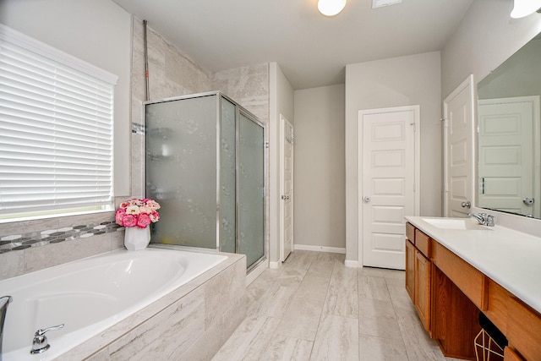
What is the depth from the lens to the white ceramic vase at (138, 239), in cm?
193.1
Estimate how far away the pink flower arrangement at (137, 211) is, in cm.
189.3
